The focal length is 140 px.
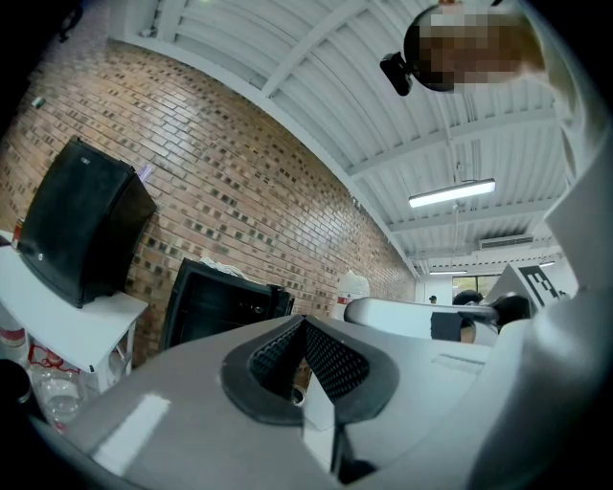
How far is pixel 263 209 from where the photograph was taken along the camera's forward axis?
40.09 inches

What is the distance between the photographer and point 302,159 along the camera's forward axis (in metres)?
1.338

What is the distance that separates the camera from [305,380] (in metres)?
1.086

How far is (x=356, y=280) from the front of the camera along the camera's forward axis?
1127mm

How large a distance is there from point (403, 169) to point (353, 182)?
0.821m

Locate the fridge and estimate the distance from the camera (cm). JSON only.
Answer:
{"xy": [215, 307], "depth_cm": 64.9}

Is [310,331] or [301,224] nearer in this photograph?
[310,331]

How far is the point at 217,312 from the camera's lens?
653mm

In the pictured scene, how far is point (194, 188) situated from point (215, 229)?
28.9 centimetres

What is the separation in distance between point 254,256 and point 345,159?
1.946 meters

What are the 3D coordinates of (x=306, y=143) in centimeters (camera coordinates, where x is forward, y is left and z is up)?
(139.9, 0.2, 114.3)

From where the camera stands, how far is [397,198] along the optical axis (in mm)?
2385

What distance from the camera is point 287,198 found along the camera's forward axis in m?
1.176

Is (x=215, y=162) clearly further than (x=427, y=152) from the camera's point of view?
No

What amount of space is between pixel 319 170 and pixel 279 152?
1.722ft

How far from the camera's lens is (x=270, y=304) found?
21.49 inches

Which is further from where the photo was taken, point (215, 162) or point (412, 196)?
point (412, 196)

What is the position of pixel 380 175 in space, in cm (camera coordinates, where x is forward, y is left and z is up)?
(205.4, -120.7, 114.5)
